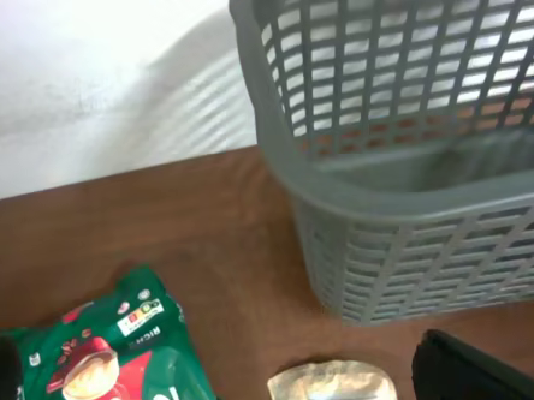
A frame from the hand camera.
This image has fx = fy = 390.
Give the lateral move that would center the gripper on the green packet. Report lengths in inches. A rough figure will do. Answer: 4 inches left
3 inches forward along the gripper axis — would that still leave it short of the green packet? (Y/N) Answer: Y
